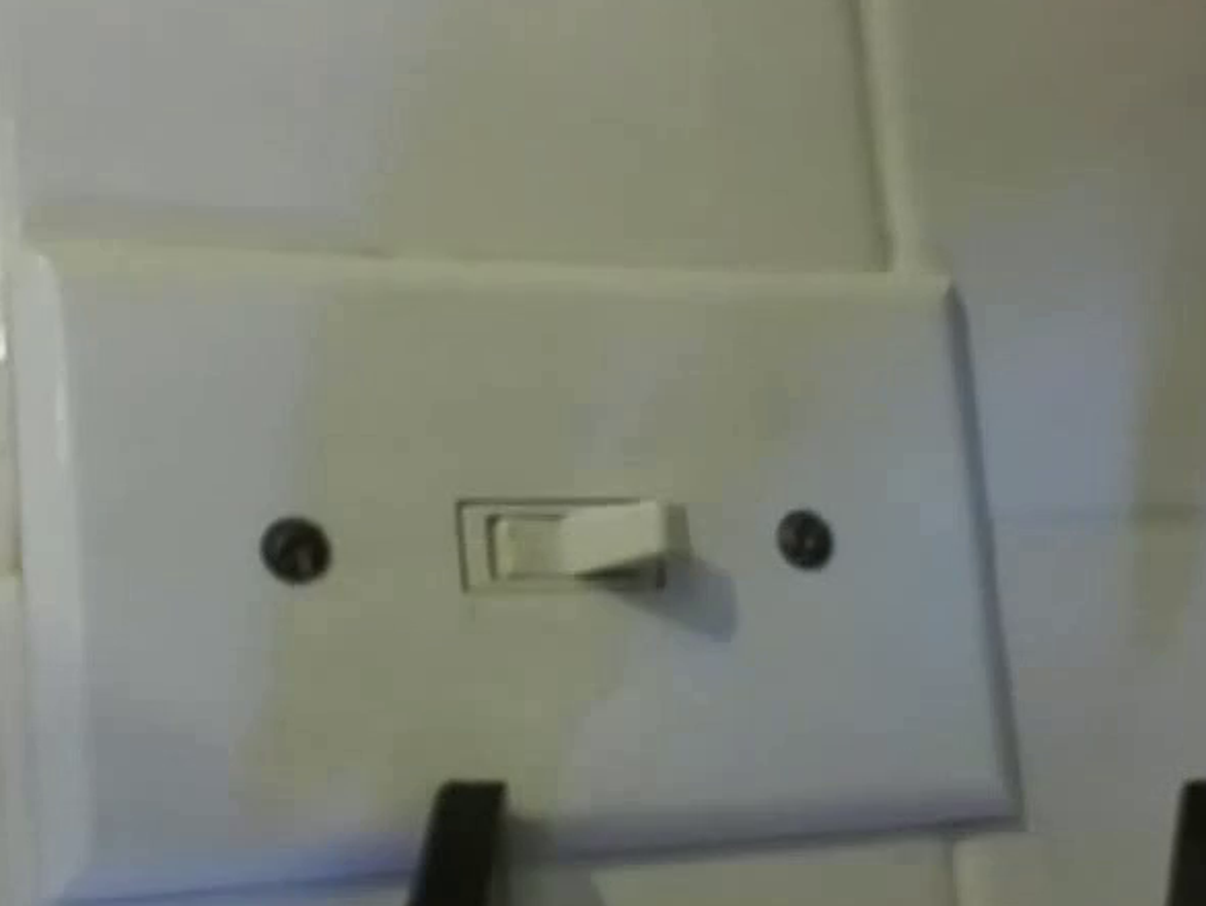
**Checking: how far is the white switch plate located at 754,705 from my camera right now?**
178 millimeters

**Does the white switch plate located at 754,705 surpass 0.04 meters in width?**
Yes

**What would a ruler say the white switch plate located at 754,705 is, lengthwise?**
114 millimeters

